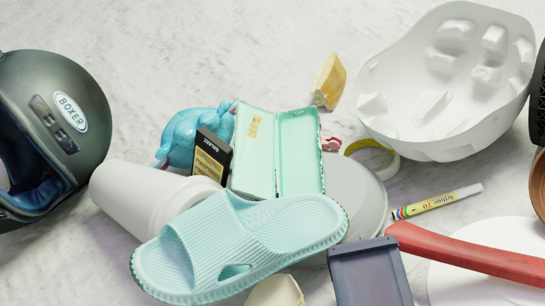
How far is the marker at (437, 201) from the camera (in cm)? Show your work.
Opposite edges: (392, 216), (483, 187)
Physical size parallel to the image plane ~ 13.3 cm
Size in pixels = sqrt((483 - 392)**2 + (216 - 187)**2) = 96 px
Focal length ~ 600 px
Depth = focal length * physical size / size in pixels = 600 * 13.3 / 96 = 83.1 cm
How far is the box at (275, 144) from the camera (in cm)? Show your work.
Opposite edges: (260, 109), (260, 200)
Physical size parallel to the image plane ~ 13.2 cm
Size in pixels = 200 - 109 = 91 px
Depth = focal length * physical size / size in pixels = 600 * 13.2 / 91 = 87.0 cm
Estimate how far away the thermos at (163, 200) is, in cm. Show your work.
Opposite edges: (97, 167), (218, 191)
Physical size parallel to the image plane ~ 17.5 cm
Size in pixels = sqrt((218 - 97)**2 + (191 - 167)**2) = 123 px
Depth = focal length * physical size / size in pixels = 600 * 17.5 / 123 = 85.4 cm
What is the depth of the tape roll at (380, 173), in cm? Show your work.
Opposite edges: (341, 146), (391, 177)
Physical size parallel to the image plane ~ 9.0 cm
Size in pixels = sqrt((391 - 341)**2 + (177 - 146)**2) = 59 px
Depth = focal length * physical size / size in pixels = 600 * 9.0 / 59 = 91.5 cm
